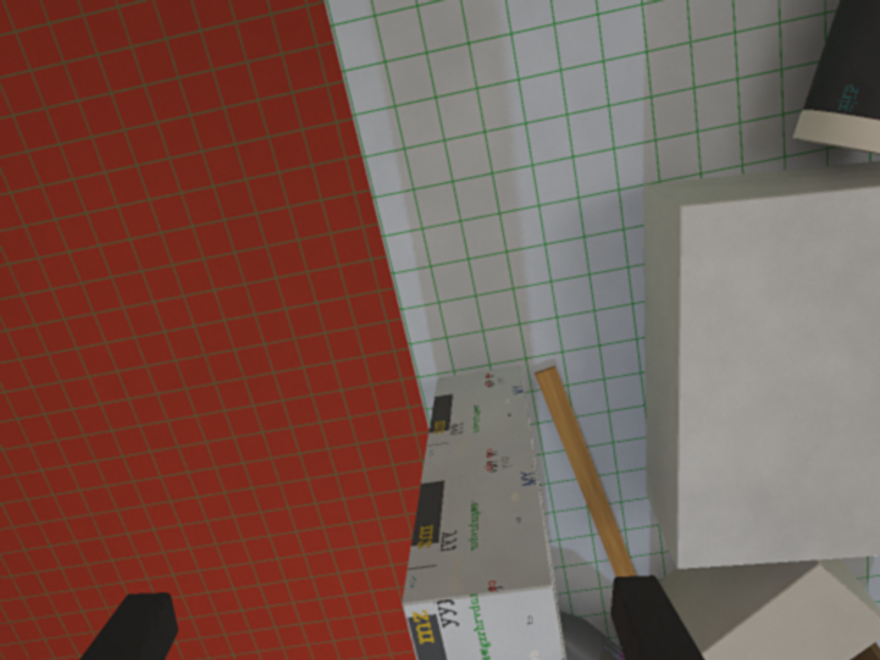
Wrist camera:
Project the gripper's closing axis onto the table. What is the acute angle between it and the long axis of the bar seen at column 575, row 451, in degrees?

69

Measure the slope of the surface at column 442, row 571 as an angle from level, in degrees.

90

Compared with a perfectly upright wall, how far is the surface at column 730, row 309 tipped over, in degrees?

90

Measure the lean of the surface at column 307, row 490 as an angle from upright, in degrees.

90

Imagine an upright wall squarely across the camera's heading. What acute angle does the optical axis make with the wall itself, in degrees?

20

